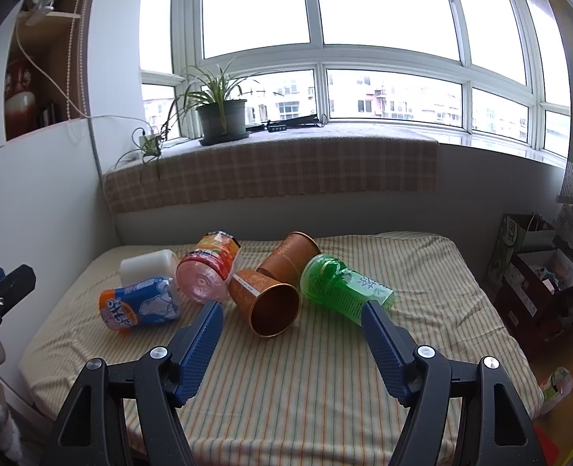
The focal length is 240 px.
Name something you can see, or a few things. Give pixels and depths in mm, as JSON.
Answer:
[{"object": "white container", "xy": [147, 268], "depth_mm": 335}, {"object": "potted plant", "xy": [222, 112], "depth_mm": 553}, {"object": "pink bottle", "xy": [208, 268], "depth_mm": 309}, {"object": "cloth", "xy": [297, 391], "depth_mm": 212}, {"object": "green bottle", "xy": [342, 289], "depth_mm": 274}]

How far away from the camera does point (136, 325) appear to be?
30.3cm

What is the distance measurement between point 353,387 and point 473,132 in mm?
1543

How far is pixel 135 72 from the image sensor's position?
631mm

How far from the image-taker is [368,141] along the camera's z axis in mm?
486

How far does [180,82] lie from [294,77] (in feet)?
1.987

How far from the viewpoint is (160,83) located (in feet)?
2.890

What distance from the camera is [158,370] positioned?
2.42 inches

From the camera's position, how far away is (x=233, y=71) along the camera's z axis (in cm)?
104.5

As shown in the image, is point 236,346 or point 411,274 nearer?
point 236,346

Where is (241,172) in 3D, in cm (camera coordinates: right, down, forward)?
(-10.4, -14.0, 54.2)

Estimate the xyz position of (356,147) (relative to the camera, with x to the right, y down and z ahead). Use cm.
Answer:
(15.1, -18.9, 49.3)

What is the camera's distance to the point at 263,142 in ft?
1.682

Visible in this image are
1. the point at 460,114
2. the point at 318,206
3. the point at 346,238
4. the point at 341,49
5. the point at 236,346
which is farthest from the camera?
the point at 460,114

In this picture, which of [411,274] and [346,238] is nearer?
[411,274]

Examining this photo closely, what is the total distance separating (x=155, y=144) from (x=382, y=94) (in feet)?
3.705

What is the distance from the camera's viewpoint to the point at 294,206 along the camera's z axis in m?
0.566

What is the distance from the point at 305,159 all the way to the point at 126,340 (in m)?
0.487
